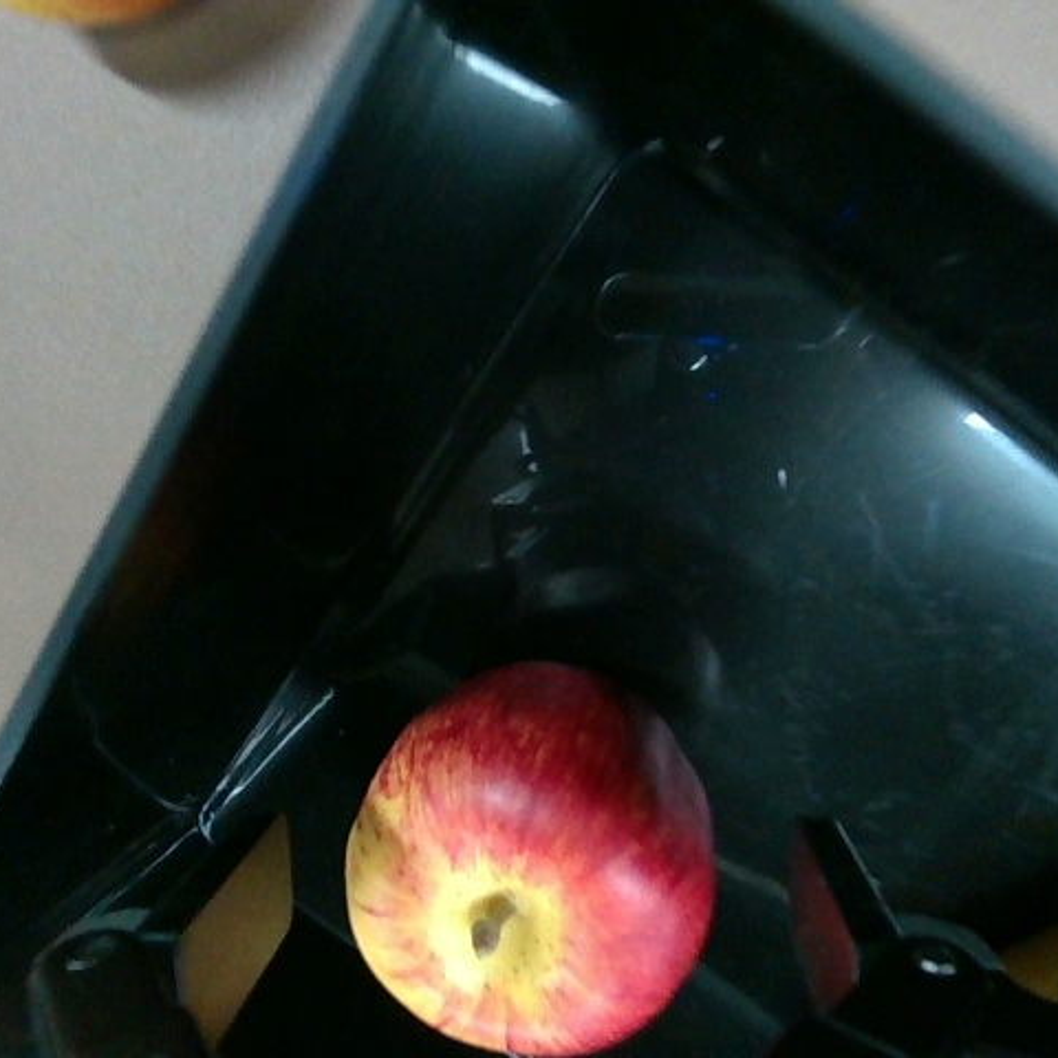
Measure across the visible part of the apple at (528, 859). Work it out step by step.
Physical size ~ 7.0 cm
Edges: (371, 787), (705, 941)
Size in pixels = sqrt((705 - 371)**2 + (941 - 787)**2) = 368 px
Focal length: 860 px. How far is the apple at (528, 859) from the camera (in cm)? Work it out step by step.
Depth = focal length * physical size / size in pixels = 860 * 7.0 / 368 = 16.4 cm
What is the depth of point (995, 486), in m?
0.182
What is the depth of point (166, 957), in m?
0.109
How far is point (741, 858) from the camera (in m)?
0.216
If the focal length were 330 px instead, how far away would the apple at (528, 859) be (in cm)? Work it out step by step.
Depth = focal length * physical size / size in pixels = 330 * 7.0 / 368 = 6.3 cm
